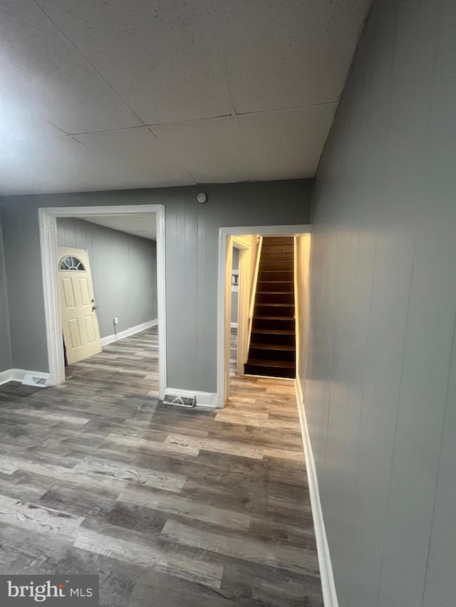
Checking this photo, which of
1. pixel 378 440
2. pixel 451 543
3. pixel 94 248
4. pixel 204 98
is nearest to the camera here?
pixel 451 543

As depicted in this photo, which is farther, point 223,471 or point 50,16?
point 223,471

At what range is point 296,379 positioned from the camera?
3246mm

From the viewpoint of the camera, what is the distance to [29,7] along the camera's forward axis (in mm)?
848

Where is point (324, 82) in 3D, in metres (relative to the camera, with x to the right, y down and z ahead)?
(0.45, -1.04, 1.15)

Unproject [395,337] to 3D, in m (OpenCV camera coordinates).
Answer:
(0.40, 0.08, 0.58)

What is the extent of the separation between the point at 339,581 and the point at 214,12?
215cm

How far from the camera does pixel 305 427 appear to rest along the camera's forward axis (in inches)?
87.0

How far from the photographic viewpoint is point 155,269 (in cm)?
702

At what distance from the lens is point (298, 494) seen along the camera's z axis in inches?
64.9

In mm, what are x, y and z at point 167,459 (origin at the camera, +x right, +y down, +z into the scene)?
(-480, 1230, 1938)

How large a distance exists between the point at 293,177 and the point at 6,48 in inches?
79.3

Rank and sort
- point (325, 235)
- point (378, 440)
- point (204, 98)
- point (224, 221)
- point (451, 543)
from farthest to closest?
point (224, 221) > point (325, 235) > point (204, 98) > point (378, 440) > point (451, 543)

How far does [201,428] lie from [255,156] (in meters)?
2.41

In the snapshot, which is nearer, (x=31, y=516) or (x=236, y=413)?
(x=31, y=516)

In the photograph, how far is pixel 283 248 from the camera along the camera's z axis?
5.40 meters

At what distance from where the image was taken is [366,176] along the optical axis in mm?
796

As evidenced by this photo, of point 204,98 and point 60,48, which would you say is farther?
point 204,98

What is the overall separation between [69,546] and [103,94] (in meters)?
2.37

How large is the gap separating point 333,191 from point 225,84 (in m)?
0.75

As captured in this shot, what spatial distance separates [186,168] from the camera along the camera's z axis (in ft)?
6.93

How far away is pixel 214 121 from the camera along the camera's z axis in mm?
1452

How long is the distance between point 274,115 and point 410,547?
1789mm
